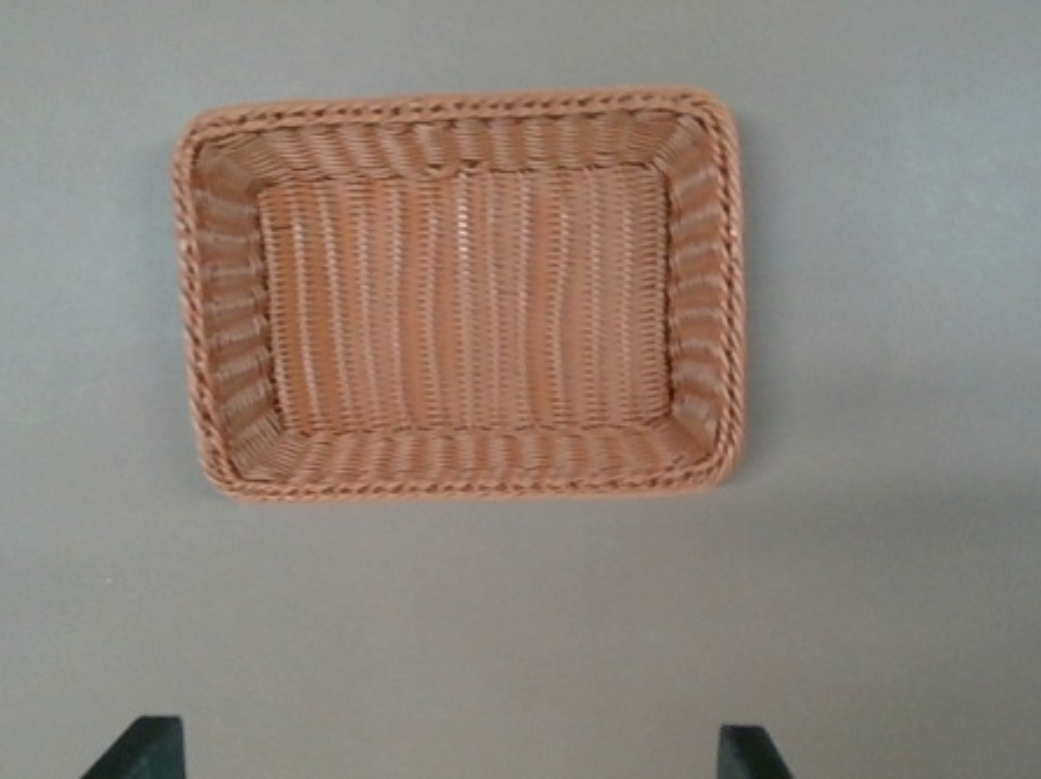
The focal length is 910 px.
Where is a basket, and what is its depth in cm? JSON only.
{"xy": [447, 293], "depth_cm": 61.1}
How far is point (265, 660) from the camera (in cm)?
65.6
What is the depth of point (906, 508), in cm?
61.8
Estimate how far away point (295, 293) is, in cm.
61.5
